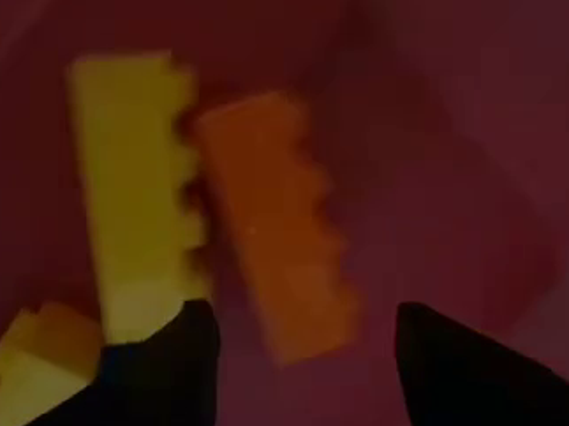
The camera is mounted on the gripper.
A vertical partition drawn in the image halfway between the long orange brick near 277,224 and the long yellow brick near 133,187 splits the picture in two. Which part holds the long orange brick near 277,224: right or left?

Right

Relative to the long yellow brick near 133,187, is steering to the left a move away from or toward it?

Toward

